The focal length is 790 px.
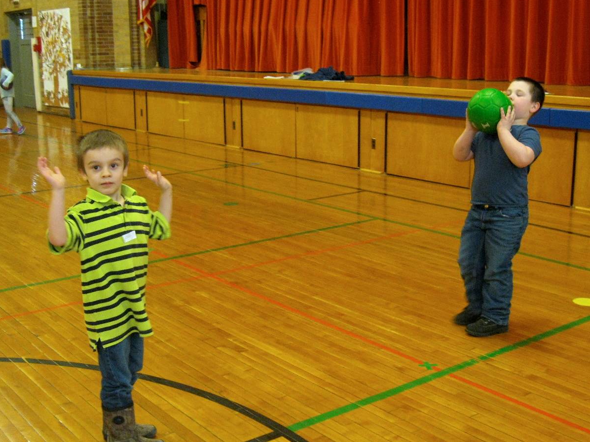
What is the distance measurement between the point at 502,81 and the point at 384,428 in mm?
6875

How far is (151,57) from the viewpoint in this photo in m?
15.3

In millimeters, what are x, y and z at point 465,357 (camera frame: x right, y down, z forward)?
(812, 651, 3762)

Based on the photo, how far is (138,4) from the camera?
48.5 ft

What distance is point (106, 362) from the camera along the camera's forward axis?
2758mm

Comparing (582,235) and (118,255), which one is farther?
(582,235)

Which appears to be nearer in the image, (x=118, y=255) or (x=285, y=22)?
(x=118, y=255)

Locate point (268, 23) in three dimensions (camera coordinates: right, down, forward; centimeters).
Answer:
(-42, -311, 1251)

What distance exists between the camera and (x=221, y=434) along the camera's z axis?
10.0ft

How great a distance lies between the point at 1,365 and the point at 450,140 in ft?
16.8

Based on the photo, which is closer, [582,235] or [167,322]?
[167,322]

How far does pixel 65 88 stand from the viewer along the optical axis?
15.8m

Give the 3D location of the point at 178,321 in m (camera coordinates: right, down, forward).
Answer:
(-0.63, 0.54, 4.30)

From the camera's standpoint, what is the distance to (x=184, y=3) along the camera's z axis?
14522mm

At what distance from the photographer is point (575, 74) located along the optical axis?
8394 mm

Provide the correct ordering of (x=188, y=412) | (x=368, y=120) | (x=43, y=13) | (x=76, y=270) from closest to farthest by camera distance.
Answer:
(x=188, y=412)
(x=76, y=270)
(x=368, y=120)
(x=43, y=13)

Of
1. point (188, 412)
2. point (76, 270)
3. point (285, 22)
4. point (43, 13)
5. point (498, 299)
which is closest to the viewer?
point (188, 412)

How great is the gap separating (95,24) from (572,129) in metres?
10.7

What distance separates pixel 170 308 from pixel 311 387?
4.31 feet

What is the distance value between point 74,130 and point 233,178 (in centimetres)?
583

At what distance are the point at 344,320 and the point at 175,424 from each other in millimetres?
1383

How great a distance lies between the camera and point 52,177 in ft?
8.26

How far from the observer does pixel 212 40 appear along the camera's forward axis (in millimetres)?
13892
